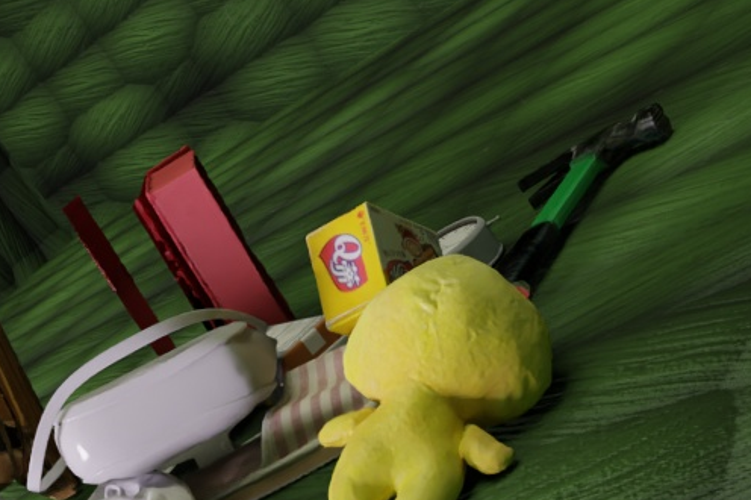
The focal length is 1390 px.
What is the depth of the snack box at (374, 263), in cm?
108.0
